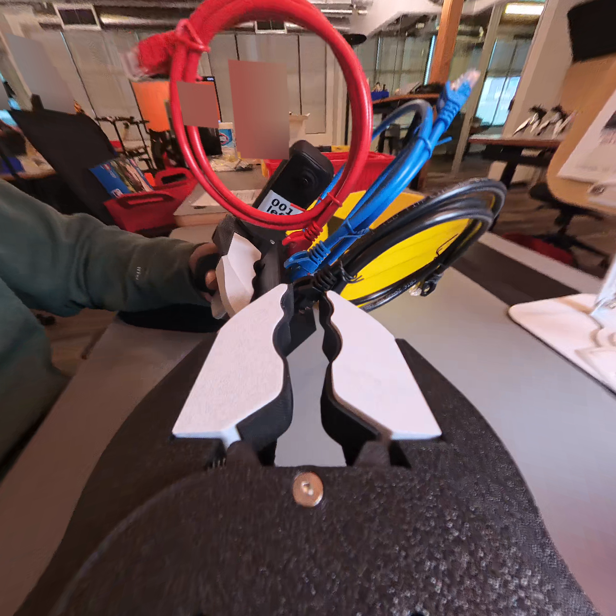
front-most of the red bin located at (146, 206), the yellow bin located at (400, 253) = yellow bin
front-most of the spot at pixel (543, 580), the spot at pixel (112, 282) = spot at pixel (543, 580)
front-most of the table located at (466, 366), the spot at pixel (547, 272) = table located at (466, 366)
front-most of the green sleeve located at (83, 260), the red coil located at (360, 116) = red coil
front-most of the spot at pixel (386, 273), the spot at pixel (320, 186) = spot at pixel (320, 186)
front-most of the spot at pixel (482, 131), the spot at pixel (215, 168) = spot at pixel (215, 168)
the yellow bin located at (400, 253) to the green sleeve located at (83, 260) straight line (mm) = 409
